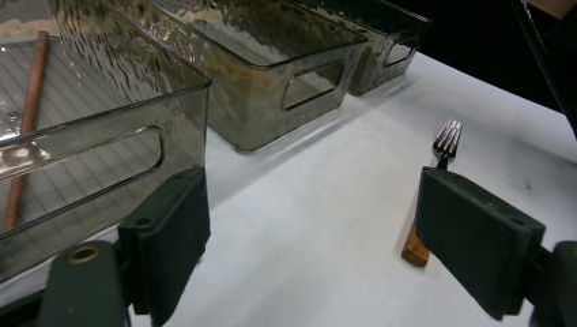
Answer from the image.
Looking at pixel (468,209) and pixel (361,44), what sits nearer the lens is pixel (468,209).
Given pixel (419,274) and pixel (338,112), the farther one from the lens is pixel (338,112).
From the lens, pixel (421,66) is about 483 mm away.
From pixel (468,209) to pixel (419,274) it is 131 mm.
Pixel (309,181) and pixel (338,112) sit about 119 mm from each other.
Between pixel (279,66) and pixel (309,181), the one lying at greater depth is pixel (309,181).
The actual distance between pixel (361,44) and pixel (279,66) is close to 112 mm.
